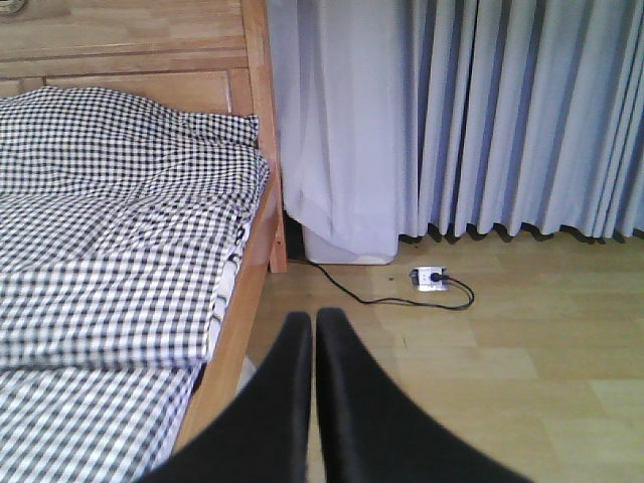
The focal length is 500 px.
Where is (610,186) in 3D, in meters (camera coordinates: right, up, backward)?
(1.063, 0.121, -1.801)

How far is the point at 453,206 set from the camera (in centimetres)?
191.6

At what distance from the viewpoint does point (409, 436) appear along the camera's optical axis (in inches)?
2.72

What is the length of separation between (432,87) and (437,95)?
35 mm

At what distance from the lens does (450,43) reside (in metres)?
1.648

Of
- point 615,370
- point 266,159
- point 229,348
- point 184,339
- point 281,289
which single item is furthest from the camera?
point 281,289

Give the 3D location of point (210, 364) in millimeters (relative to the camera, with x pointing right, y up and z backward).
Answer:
(-176, -252, -877)

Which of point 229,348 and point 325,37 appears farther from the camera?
point 325,37

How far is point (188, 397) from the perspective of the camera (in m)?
0.779

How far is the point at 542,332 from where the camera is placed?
58.96 inches

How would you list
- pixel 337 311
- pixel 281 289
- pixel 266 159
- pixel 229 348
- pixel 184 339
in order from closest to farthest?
1. pixel 337 311
2. pixel 184 339
3. pixel 229 348
4. pixel 266 159
5. pixel 281 289

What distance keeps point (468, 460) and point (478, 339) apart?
1530 mm

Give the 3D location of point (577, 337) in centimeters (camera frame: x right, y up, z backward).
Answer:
(77.3, -34.1, -147.4)

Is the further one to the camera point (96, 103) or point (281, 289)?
point (281, 289)

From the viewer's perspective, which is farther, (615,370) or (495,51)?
(495,51)

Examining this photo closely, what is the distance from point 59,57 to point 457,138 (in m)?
1.308

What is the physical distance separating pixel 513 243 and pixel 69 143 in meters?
1.578

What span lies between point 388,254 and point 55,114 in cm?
114.2

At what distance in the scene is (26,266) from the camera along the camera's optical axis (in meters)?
0.848

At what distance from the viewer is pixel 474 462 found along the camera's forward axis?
0.062 m

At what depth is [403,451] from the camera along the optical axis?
0.213 feet

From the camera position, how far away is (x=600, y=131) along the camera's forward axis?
1.763m

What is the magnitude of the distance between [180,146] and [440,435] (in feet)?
4.628
